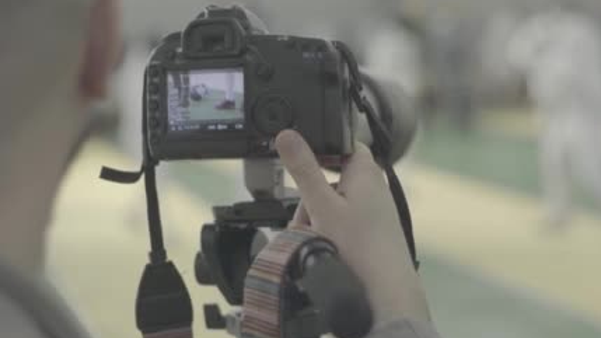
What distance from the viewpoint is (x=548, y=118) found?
7.24m

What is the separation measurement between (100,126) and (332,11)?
1730 cm

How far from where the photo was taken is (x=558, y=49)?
6.89m

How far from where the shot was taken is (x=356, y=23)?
1824 centimetres

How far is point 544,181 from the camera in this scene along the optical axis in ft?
31.7

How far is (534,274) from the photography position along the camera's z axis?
6041mm

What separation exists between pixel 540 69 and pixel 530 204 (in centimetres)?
159

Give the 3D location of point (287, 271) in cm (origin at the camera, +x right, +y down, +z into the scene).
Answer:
(-1, 9, 92)

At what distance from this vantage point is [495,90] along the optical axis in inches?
700

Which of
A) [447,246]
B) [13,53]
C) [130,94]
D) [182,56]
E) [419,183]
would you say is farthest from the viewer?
[419,183]

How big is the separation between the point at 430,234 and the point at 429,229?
0.19 metres

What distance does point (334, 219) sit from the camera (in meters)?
0.93

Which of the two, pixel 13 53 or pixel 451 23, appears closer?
pixel 13 53

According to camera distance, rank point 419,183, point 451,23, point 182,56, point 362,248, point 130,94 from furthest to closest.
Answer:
point 451,23, point 419,183, point 130,94, point 182,56, point 362,248

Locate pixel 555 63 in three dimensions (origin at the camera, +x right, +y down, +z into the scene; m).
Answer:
(1.62, -0.67, 6.99)

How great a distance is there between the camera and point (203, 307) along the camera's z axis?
1311mm

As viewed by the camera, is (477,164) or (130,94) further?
(477,164)

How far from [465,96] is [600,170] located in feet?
28.6

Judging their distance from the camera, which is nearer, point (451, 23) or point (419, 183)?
point (419, 183)

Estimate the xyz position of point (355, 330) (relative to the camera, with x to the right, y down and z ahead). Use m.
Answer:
(0.04, 0.12, 0.83)

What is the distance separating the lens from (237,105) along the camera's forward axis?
1.10 meters

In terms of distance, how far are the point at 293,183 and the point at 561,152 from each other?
6.37 metres

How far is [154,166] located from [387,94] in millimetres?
279
